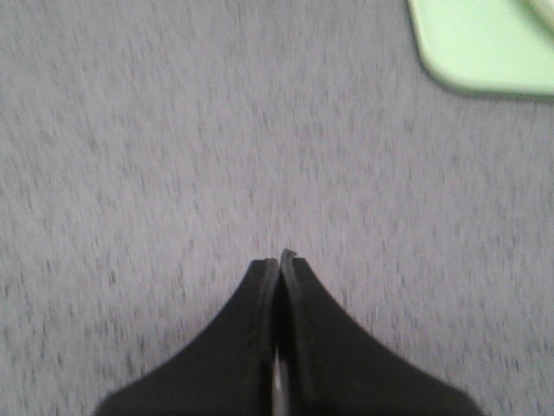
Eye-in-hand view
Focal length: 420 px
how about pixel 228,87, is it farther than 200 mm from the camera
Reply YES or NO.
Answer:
YES
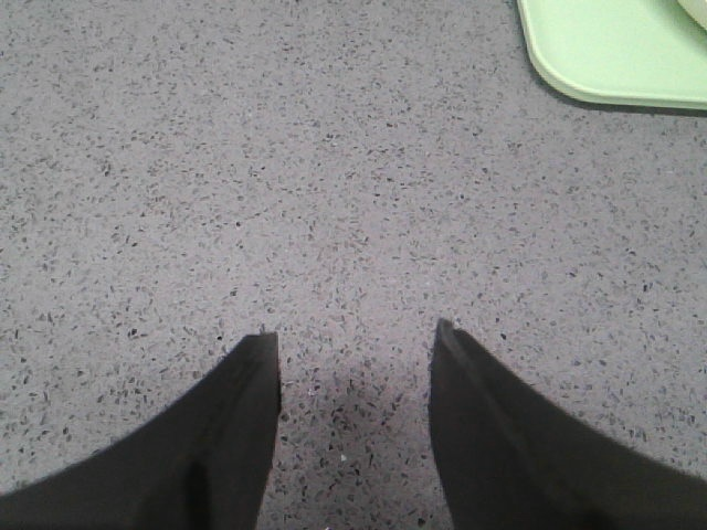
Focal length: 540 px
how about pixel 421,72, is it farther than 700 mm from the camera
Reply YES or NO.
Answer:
NO
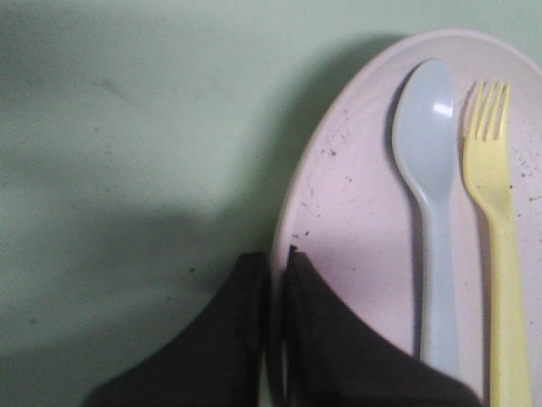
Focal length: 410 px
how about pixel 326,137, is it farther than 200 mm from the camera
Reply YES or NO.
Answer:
NO
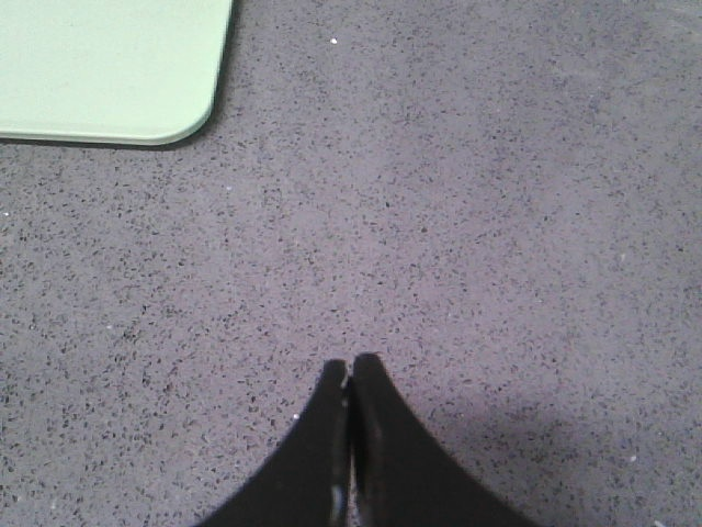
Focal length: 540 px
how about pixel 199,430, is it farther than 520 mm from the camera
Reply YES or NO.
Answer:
NO
